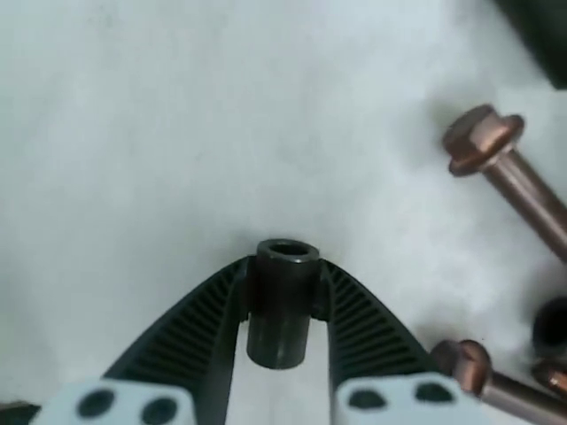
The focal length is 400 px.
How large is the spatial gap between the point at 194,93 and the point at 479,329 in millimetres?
114

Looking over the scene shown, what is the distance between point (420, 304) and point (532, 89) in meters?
0.070

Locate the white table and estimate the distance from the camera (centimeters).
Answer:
(133, 105), 12.0 centimeters

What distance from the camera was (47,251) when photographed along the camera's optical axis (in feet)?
0.440

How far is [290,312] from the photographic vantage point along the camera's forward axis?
0.120 meters

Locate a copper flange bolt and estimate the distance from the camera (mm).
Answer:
(504, 167), 108 mm

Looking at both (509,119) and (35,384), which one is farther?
(35,384)

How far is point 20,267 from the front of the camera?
5.37 inches

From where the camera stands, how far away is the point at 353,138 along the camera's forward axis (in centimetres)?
11.8

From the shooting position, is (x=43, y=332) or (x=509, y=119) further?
(x=43, y=332)

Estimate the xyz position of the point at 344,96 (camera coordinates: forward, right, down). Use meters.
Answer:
(0.115, 0.015, -0.034)

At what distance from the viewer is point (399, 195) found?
12.0 centimetres

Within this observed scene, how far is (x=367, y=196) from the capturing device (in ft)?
0.398

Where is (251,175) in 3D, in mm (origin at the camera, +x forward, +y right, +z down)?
(122, -13, -11)

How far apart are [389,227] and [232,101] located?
0.199 feet

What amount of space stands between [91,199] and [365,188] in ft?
0.284

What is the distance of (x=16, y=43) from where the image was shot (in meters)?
0.119

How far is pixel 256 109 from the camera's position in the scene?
0.118m
